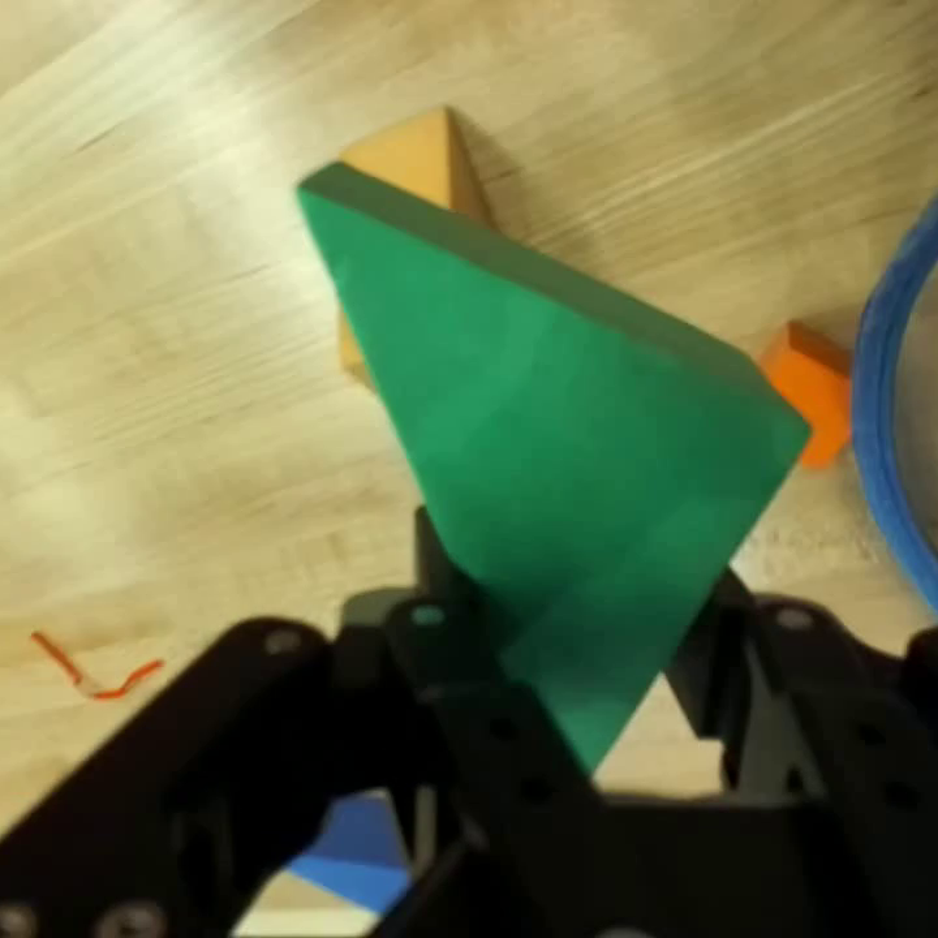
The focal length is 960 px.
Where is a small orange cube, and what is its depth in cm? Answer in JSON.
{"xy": [805, 362], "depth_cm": 24.3}
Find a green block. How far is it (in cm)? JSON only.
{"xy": [602, 438], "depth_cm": 12.7}
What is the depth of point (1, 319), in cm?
36.5
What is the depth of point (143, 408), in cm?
35.7
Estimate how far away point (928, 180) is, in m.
0.237
